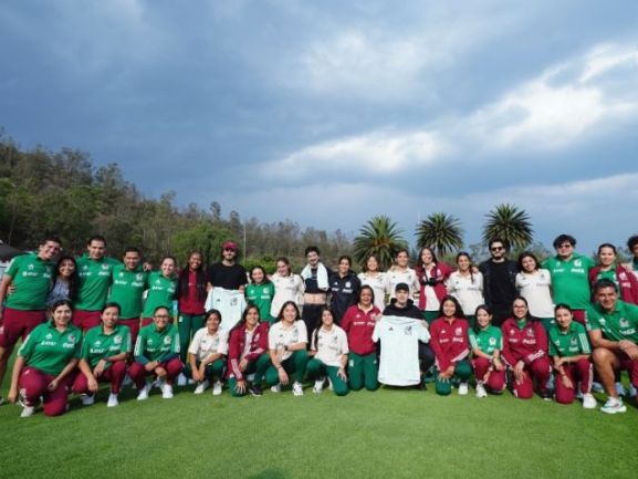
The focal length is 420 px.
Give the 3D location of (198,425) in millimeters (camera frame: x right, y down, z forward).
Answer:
(-1200, 1863, 4244)

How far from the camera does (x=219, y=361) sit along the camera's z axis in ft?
19.6

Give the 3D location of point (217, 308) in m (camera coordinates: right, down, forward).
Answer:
(-1.66, 1.13, 6.94)

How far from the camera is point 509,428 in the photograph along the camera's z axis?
3944 mm

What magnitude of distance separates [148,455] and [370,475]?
5.96 ft

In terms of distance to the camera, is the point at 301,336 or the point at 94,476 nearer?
the point at 94,476

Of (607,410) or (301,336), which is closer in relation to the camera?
(607,410)

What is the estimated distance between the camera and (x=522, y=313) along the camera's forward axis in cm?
545

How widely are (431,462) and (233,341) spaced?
3.50 meters

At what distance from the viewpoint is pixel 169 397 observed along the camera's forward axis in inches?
217

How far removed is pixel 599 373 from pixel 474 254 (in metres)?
66.6

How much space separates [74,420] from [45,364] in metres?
0.88

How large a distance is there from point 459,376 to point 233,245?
406 cm

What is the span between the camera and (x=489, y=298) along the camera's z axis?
636cm

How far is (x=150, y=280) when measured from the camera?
6519 millimetres

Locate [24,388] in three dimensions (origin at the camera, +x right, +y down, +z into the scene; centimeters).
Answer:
(-322, 164, 475)

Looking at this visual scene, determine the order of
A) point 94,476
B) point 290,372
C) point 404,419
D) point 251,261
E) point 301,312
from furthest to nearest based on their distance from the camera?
point 251,261 → point 301,312 → point 290,372 → point 404,419 → point 94,476

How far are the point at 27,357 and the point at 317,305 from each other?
403cm

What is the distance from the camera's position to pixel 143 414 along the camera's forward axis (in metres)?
4.71

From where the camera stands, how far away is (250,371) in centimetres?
629

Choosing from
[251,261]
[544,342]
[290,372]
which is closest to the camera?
[544,342]

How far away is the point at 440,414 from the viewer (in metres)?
4.46

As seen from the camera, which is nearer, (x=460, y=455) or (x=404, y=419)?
(x=460, y=455)
